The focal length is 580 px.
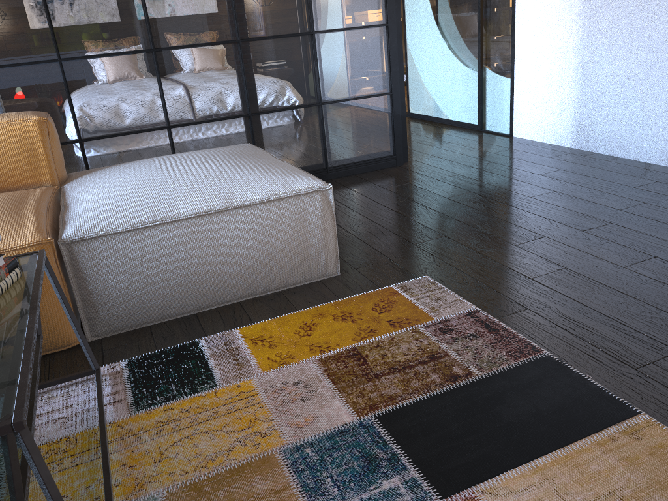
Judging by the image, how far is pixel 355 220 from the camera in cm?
268

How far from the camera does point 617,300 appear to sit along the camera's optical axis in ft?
5.71

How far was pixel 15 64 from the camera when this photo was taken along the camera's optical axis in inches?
103

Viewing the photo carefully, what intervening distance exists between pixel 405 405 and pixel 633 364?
0.58 meters

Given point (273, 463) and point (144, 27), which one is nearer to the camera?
point (273, 463)

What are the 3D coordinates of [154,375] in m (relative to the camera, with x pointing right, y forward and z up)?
(-0.49, 1.58, -0.33)

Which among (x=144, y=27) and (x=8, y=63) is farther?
(x=144, y=27)

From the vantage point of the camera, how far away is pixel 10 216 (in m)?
1.81

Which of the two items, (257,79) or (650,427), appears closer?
(650,427)

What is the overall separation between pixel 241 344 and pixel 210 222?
0.42 meters

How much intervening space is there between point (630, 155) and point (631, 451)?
8.12 feet

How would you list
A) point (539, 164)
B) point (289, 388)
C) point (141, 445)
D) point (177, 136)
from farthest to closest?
1. point (539, 164)
2. point (177, 136)
3. point (289, 388)
4. point (141, 445)

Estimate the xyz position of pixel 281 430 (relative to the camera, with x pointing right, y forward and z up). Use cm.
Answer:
(-12, 131, -40)

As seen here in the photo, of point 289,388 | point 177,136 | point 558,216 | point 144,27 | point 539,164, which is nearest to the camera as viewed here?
point 289,388

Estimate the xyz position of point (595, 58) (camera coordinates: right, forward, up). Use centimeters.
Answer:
(147, 325, 110)

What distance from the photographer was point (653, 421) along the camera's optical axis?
1.22m

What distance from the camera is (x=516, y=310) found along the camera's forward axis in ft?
5.73

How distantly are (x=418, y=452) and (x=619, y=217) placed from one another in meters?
1.65

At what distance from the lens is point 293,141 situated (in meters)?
3.26

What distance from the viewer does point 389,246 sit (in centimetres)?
233

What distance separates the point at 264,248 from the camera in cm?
193

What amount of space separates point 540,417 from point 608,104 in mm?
2554

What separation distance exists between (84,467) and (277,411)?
436 mm
